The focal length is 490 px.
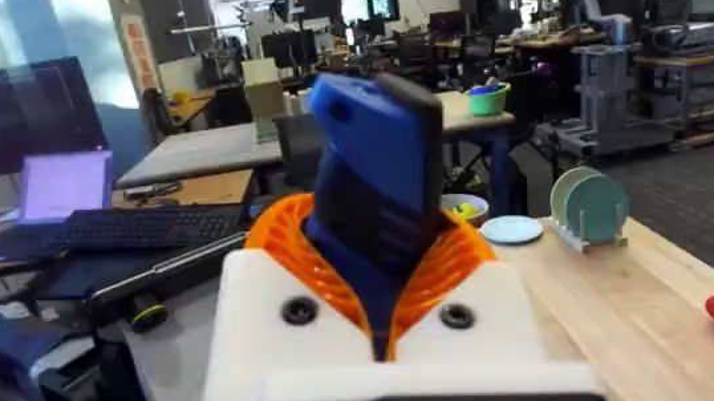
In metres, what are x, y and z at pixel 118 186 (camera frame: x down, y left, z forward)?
(-0.064, 1.068, 2.216)

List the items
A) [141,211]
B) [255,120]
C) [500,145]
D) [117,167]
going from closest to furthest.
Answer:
[141,211]
[500,145]
[255,120]
[117,167]

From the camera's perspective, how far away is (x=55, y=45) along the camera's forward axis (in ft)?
9.44

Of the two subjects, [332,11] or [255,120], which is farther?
[332,11]

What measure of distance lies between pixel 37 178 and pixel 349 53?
12.938 ft

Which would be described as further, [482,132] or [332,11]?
[332,11]

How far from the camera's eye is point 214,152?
2.58 metres

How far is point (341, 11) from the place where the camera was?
5.51 meters

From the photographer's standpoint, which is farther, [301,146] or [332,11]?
[332,11]

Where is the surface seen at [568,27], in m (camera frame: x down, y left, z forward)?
(-1.556, -1.898, 4.235)

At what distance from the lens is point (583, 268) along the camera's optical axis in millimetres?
770

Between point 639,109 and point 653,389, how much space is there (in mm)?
4281

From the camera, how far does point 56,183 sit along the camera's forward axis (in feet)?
5.62

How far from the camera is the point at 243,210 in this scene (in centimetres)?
115.6

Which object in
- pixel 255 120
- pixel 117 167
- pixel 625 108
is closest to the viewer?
pixel 255 120

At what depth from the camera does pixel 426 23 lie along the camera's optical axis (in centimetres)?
576.7

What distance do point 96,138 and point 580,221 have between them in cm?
166.4

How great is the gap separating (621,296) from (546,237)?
0.705 ft

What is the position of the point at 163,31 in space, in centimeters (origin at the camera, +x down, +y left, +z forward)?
(-193.2, 219.7, 553.3)

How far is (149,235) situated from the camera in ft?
3.62

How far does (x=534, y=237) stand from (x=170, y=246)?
2.482 ft

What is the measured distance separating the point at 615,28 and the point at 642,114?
968 mm

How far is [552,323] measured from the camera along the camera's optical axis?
0.66m
